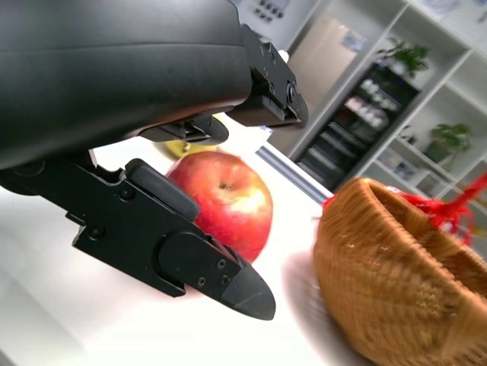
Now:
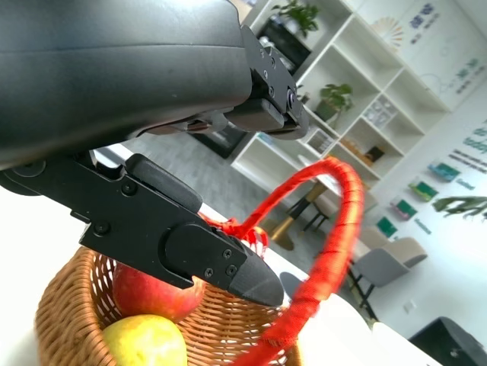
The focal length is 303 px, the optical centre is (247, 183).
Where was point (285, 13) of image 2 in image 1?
[391, 56]
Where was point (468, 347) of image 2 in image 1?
out of view
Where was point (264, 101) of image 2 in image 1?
moved
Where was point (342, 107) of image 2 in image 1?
[458, 149]
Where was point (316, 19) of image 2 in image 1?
[426, 59]
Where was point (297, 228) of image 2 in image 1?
hidden
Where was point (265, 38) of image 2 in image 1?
[369, 81]
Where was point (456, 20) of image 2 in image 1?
out of view
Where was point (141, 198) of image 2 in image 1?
on the gripper
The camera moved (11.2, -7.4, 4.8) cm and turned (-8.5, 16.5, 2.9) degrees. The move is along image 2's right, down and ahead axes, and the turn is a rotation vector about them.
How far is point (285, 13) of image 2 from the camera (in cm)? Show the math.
Same point in image 1: (391, 56)
Lens distortion: small
Without the rotation = (391, 56) rotated by (8.5, -16.5, -2.9) degrees = (294, 8)
Shift in x = 294 - 285 = 9 px, too small to triangulate
Estimated depth ≈ 312.1 cm
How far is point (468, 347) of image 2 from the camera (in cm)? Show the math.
Same point in image 1: out of view, so can't triangulate
Estimated depth ≈ 175.8 cm
